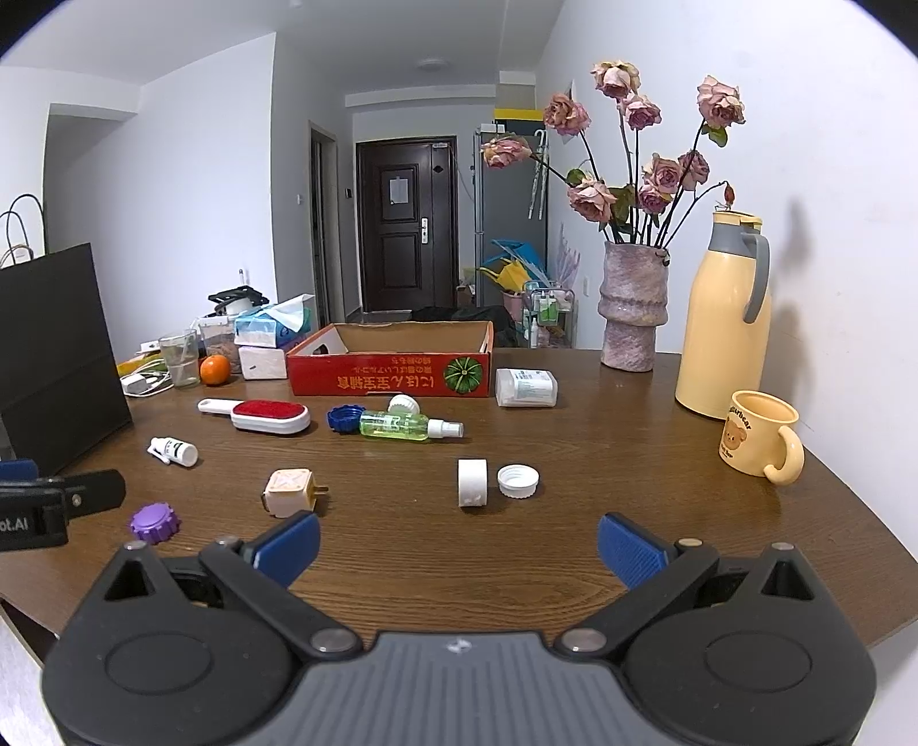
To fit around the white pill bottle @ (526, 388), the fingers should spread 2.2 inches.
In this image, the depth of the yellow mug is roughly 16.1 inches.
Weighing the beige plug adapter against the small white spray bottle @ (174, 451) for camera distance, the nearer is the beige plug adapter.
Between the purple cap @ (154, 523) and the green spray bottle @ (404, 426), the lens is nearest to the purple cap.
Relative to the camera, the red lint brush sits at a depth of 21.2 inches.
